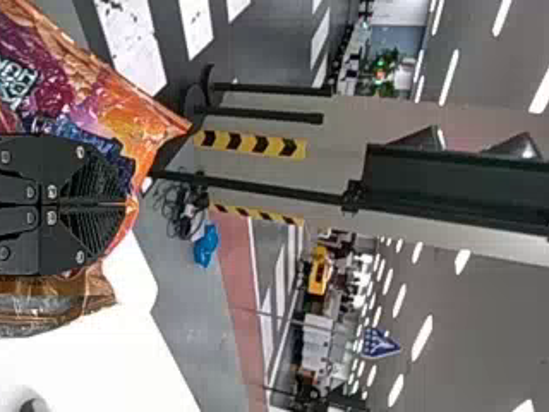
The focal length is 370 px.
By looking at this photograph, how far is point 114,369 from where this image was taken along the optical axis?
0.735 m

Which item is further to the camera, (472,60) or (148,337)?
(472,60)

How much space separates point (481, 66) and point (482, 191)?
207.09 inches

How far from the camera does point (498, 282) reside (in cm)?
429.1

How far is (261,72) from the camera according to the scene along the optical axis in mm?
3884

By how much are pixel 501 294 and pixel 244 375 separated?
11.313 ft

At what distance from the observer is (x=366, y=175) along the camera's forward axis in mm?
1626

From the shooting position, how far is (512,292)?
3968 mm

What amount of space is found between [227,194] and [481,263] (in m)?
3.574

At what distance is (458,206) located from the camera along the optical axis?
1.580 meters

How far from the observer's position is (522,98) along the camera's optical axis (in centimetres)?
410.7

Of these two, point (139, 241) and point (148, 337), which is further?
point (139, 241)

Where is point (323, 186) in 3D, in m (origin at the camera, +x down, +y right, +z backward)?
(-0.133, 0.320, -2.541)

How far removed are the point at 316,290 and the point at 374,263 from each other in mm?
5079

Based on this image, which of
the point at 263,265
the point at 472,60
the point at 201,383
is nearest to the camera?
the point at 201,383

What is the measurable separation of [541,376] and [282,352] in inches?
227.84

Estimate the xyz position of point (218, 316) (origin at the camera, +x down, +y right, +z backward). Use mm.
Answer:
(1145, -585, -3813)

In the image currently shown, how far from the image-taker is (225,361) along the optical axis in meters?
4.323

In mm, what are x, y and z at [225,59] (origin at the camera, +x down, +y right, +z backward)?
(-1163, -393, -2912)

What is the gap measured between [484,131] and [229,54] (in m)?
1.926

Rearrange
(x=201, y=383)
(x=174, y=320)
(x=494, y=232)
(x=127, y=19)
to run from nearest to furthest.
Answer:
(x=127, y=19) < (x=494, y=232) < (x=174, y=320) < (x=201, y=383)

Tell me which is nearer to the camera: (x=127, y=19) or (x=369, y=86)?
(x=127, y=19)

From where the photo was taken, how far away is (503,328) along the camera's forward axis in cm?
399.7
